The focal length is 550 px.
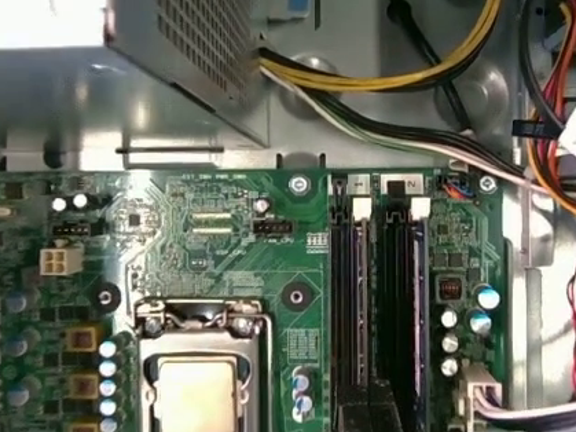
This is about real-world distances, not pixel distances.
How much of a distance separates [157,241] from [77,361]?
5.6 cm

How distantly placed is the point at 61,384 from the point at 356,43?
179mm

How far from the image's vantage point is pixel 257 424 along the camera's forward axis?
212 millimetres

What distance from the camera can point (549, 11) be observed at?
0.635 ft

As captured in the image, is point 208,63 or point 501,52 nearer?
point 208,63

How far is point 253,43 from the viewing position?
18.7cm

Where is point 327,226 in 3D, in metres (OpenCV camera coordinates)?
(0.016, 0.004, 0.210)

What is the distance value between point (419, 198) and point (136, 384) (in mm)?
128

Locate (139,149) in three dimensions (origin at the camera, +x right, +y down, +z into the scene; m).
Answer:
(-0.059, -0.027, 0.222)

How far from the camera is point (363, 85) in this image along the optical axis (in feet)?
0.608

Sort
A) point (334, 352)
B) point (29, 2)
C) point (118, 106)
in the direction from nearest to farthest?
point (29, 2)
point (118, 106)
point (334, 352)

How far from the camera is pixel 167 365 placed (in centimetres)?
21.3

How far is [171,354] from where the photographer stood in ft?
0.700

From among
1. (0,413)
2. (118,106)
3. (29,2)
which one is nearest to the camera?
(29,2)

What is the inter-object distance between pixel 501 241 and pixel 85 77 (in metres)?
0.165

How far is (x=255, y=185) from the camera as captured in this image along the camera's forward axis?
0.703 ft

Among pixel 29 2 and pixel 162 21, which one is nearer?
pixel 29 2

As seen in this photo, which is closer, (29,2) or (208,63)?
(29,2)

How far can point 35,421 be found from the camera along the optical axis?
0.736 ft

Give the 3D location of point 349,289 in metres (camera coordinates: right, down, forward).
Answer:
(0.023, 0.026, 0.197)

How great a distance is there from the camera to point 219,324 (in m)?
0.214

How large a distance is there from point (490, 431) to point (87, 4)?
17.5 cm
